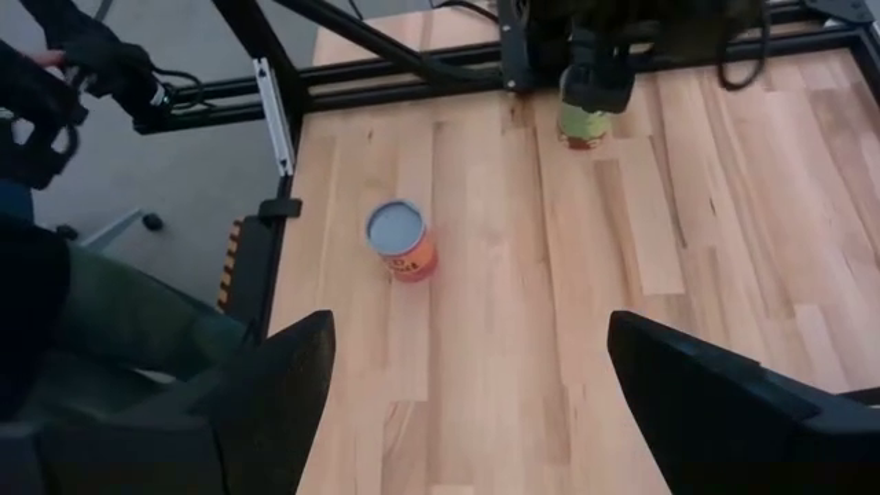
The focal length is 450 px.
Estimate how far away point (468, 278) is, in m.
0.52
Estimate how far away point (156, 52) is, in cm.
218.2
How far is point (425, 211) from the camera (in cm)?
56.4
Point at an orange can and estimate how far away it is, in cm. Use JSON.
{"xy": [399, 235], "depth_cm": 46.1}
